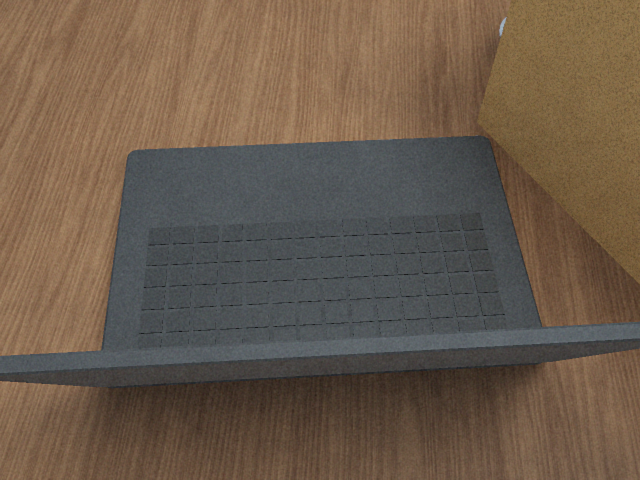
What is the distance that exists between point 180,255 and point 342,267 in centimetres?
12.4

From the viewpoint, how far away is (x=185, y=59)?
0.657 m

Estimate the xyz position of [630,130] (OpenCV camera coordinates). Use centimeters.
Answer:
(21.3, -7.5, 45.8)

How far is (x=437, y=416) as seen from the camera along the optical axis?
45.4cm

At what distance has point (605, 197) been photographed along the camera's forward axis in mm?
507

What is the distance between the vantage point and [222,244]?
0.518 m

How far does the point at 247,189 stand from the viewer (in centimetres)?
55.0

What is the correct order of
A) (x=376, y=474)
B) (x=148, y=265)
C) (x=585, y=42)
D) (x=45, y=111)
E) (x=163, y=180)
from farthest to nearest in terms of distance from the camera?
(x=45, y=111) → (x=163, y=180) → (x=148, y=265) → (x=585, y=42) → (x=376, y=474)

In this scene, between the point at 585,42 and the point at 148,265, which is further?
the point at 148,265

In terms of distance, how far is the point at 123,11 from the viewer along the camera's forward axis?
699mm

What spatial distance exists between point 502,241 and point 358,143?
0.150 m

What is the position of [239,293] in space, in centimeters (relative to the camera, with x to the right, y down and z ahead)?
(-5.9, 3.9, 49.2)

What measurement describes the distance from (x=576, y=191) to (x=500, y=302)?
119mm

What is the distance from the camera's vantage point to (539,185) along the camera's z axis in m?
0.570

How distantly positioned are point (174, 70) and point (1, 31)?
191 mm

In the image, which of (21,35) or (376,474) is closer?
(376,474)

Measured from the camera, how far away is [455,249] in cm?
51.6

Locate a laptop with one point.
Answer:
[315, 269]
